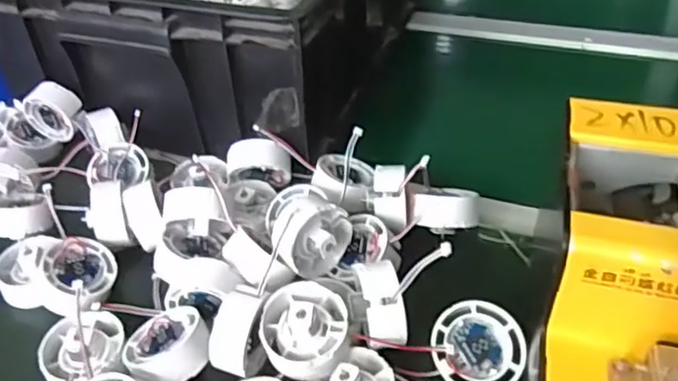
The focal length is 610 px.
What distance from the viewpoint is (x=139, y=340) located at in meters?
0.40

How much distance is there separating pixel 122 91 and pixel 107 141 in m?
0.07

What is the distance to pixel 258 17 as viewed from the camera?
0.45 metres

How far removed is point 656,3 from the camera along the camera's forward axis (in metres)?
1.08

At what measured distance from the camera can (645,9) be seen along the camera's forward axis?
108.6cm

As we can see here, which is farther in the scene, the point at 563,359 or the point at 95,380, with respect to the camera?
the point at 95,380

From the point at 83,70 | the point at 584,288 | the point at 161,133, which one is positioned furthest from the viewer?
the point at 161,133

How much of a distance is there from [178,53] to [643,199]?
35.6 centimetres

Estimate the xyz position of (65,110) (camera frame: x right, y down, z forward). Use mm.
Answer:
(-258, -75, 550)

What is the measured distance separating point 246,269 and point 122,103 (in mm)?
266

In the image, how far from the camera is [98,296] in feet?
1.43

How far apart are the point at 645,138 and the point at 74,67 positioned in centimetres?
46.2

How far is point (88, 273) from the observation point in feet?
1.45

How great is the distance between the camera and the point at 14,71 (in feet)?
1.89

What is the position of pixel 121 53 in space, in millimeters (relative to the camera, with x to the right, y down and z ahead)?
(-213, -134, 568)

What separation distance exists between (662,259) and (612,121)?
97 mm

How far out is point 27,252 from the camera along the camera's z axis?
457 mm

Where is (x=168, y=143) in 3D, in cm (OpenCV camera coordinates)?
(-18.4, -5.1, 63.8)

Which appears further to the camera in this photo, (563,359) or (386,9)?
(386,9)

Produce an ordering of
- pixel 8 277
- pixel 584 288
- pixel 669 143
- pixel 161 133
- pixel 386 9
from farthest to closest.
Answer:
pixel 386 9, pixel 161 133, pixel 8 277, pixel 669 143, pixel 584 288

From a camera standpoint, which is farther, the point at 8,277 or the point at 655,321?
the point at 8,277

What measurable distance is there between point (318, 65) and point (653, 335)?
0.31 meters

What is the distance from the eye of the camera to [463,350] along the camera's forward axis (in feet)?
1.28
